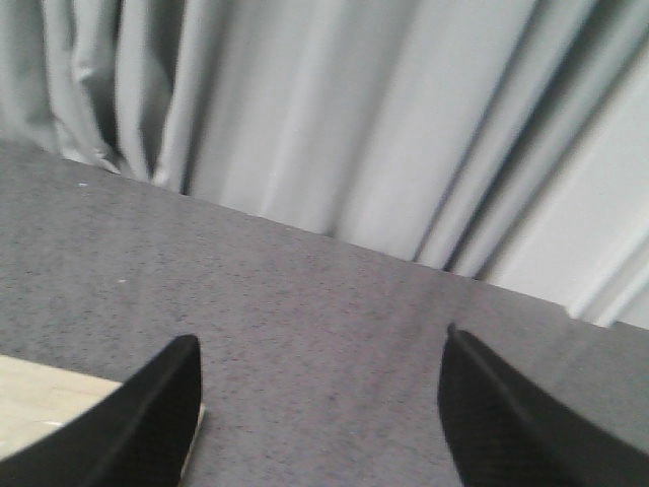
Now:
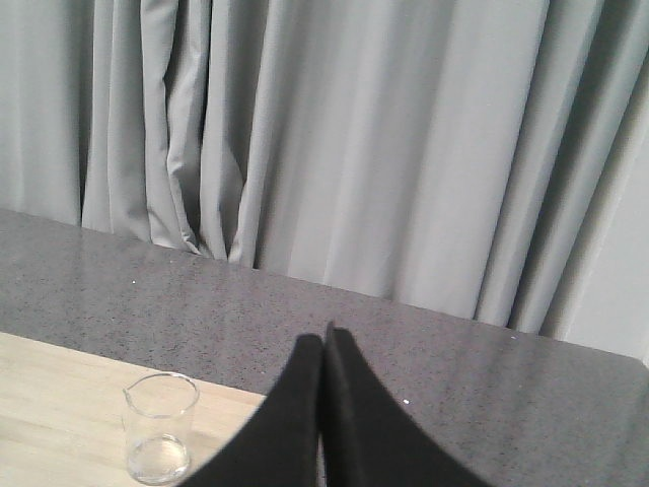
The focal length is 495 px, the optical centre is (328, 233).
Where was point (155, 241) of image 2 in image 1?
[64, 154]
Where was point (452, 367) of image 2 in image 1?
[388, 327]
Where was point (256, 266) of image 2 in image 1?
[184, 191]
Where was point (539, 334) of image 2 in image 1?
[476, 278]
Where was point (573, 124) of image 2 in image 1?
[555, 68]
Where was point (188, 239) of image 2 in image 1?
[103, 157]
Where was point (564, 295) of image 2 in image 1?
[507, 243]
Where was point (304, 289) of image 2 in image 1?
[240, 225]
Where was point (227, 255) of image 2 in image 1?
[151, 177]
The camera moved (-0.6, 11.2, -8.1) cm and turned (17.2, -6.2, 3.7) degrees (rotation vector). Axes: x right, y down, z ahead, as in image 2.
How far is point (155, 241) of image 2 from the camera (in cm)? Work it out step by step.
In image 1: (64, 154)
Lens distortion: small
Corrected for the turn = (64, 154) rotated by (-17.2, 6.2, -3.7) degrees = (129, 319)
Disparity in y = 319 - 241 = 78 px
Pixels from centre = 319 - 233 = 86 px
Depth = (focal length * move down - pixels from centre * move ahead) / disparity = (495 * 11.2 - 86 * (-8.1)) / 78 = (5544 - (-696.6)) / 78 = 6240.6 / 78 = 80.0 cm
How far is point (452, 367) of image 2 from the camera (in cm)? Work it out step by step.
In image 1: (388, 327)
Lens distortion: small
Corrected for the turn = (388, 327) rotated by (-17.2, 6.2, -3.7) degrees = (466, 493)
Disparity in y = 493 - 367 = 126 px
Pixels from centre = 493 - 233 = 260 px
Depth = (focal length * move down - pixels from centre * move ahead) / disparity = (495 * 11.2 - 260 * (-8.1)) / 126 = (5544 - (-2106)) / 126 = 7650 / 126 = 60.7 cm
